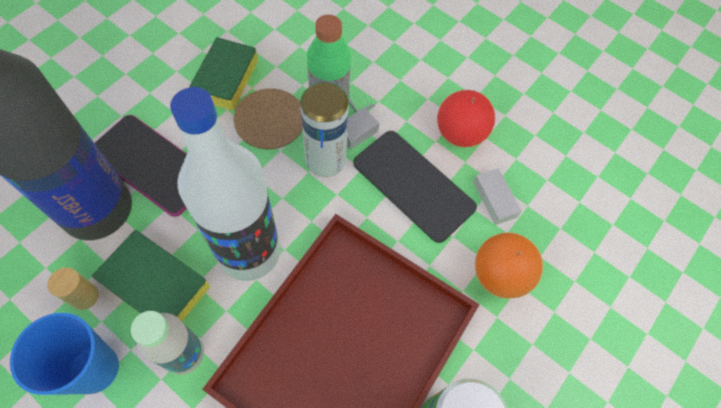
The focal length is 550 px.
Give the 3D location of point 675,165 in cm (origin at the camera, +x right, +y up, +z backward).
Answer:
(42.6, 5.2, -74.6)

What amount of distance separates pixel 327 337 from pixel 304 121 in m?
0.24

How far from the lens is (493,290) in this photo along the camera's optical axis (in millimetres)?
619

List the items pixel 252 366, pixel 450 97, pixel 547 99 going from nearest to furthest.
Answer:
pixel 252 366 < pixel 450 97 < pixel 547 99

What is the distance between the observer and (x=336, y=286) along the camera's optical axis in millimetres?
650

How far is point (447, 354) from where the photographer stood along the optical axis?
60.5cm

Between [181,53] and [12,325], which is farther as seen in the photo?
[181,53]

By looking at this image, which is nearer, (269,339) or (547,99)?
(269,339)

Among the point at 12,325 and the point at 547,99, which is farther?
the point at 547,99

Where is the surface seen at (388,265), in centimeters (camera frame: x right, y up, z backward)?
(3.4, -7.4, -66.3)

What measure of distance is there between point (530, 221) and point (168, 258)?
443 mm

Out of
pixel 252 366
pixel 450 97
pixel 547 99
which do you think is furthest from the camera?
pixel 547 99

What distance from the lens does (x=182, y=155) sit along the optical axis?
27.88 inches

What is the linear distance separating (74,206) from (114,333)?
0.490 feet

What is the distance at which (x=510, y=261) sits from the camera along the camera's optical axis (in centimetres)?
60.3

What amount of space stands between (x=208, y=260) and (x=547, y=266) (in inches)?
16.15

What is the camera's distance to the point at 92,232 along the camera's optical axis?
0.64 m

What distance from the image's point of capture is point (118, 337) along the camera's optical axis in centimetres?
61.6

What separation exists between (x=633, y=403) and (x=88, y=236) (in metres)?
0.65

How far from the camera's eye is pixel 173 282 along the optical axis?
616 mm

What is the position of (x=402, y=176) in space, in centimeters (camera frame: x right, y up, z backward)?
(5.4, 3.6, -71.0)

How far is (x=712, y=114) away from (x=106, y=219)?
82.2cm

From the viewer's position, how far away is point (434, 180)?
0.71m
